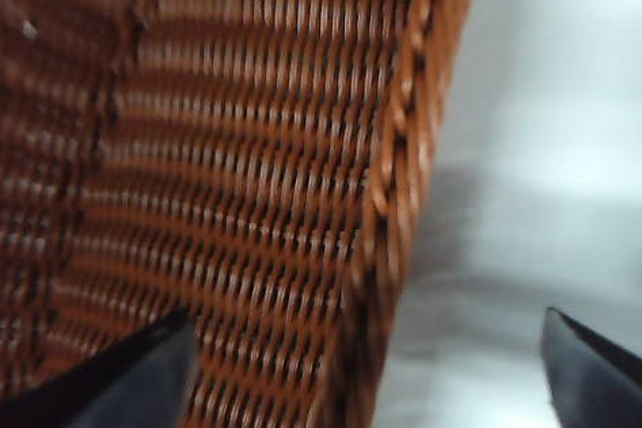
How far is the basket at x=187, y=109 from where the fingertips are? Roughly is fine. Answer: Around 16cm to the basket at x=187, y=109.
